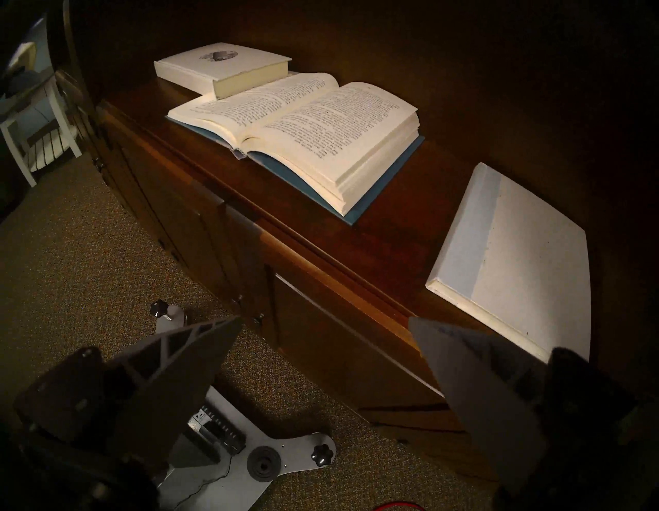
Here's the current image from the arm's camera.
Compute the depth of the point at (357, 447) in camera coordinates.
76.3 centimetres
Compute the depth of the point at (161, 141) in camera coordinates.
32.0 centimetres
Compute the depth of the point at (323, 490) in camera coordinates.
68.1 centimetres
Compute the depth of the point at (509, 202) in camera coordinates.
30.4 centimetres
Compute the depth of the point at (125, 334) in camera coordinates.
85.8 centimetres
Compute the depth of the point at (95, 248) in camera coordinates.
102.6 centimetres
